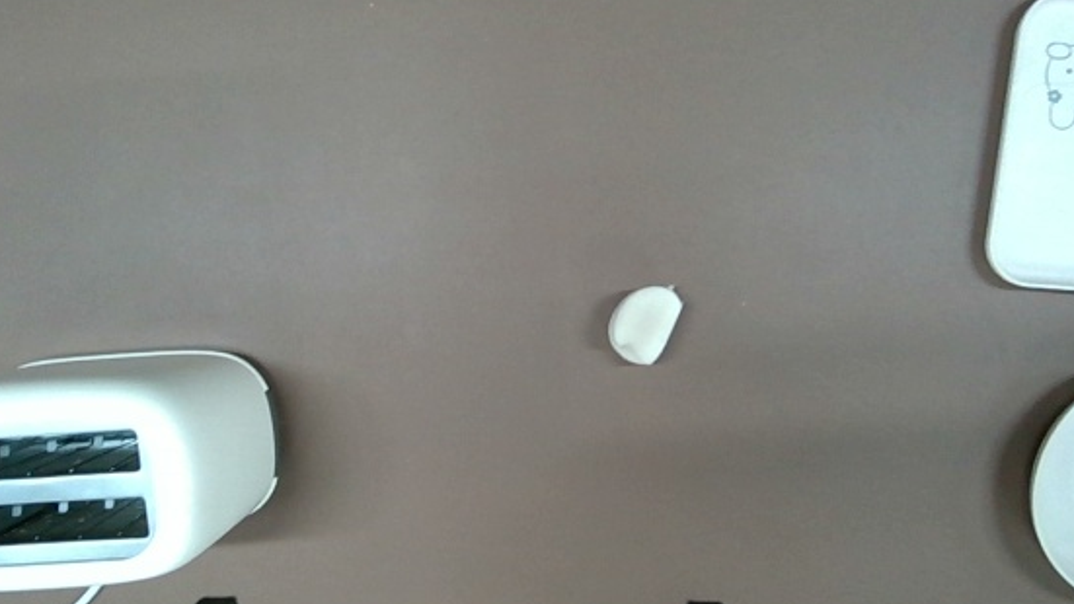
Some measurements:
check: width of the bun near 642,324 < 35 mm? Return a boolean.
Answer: false
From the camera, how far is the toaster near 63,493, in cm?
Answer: approximately 48.9 cm
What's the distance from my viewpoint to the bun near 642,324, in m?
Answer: approximately 0.585 m
